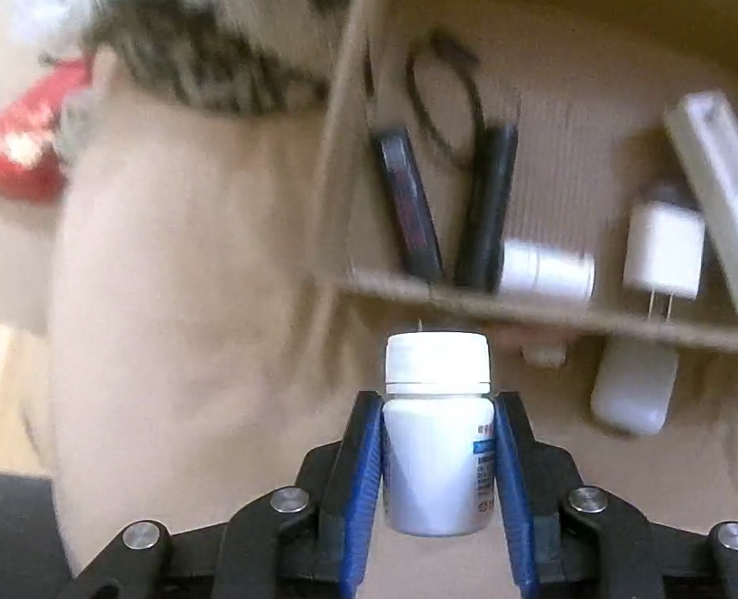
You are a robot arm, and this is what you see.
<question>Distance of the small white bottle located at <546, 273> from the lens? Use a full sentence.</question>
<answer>The camera sees the small white bottle located at <546, 273> at a depth of 23.4 centimeters.</answer>
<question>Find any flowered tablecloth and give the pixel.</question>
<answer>I'd need a view that shows the flowered tablecloth, and this one doesn't.</answer>
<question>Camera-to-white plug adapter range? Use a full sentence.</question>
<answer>The distance from the camera to the white plug adapter comes out to 22.8 centimeters.</answer>
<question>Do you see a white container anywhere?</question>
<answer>Yes</answer>
